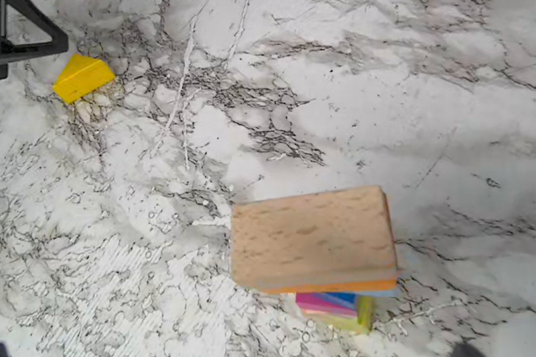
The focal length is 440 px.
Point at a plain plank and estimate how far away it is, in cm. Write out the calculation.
Position in the image: (313, 241)
Endpoints: (231, 249), (391, 231)
Apparent size = √((391 - 231)² + (249 - 231)²) = 161 px
Physical size ≈ 5.9 cm
Depth = focal length · physical size / apparent size = 440 · 5.9 / 161 = 16.1 cm
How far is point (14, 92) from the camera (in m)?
0.505
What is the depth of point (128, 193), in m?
0.386
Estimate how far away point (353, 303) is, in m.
0.205
